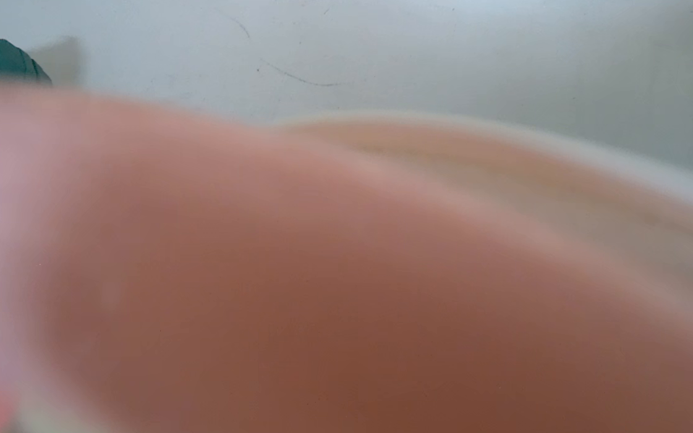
### Can you tell how far the spot at (x=192, y=55) is from the camera, in metres? Just the number.
0.366

### I'd like the distance from the camera to the spot at (x=247, y=75). Use metres. Just the number.
0.351

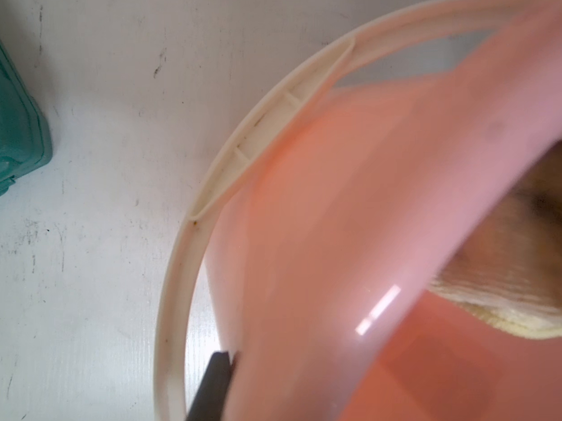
### Can you tell how far the spot at (x=188, y=105) is from the camera, in metres? Just the number.
0.258

### I'd like the distance from the camera to the spot at (x=41, y=226). Use metres. Just the number.
0.228

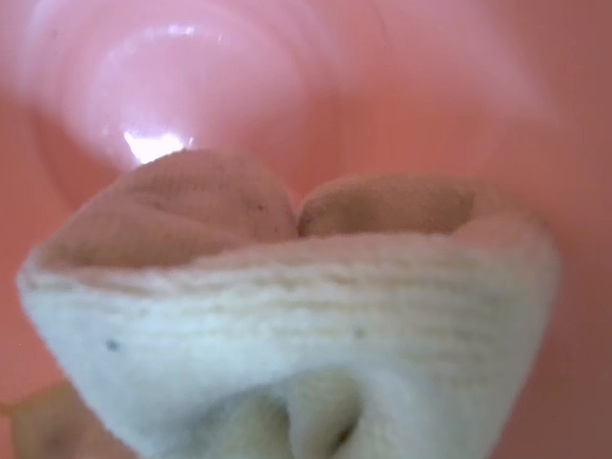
### Can you tell how far the spot at (x=45, y=77) is from the camera, in metres? Just the number.
0.125

### I'd like the distance from the camera to the spot at (x=135, y=151). Use metres. Just the number.
0.136

